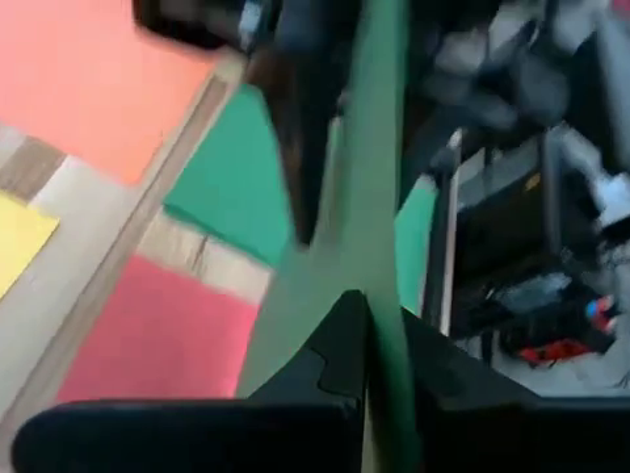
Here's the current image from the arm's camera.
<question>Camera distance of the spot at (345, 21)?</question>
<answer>Depth: 15.4cm.</answer>
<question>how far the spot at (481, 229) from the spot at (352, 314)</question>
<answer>~126.6cm</answer>
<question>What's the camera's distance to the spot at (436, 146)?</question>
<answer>Depth: 18.4cm.</answer>
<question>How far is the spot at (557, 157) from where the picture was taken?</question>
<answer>That's 117.9cm.</answer>
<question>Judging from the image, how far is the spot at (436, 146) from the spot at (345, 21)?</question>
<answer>It comes to 6.4cm.</answer>
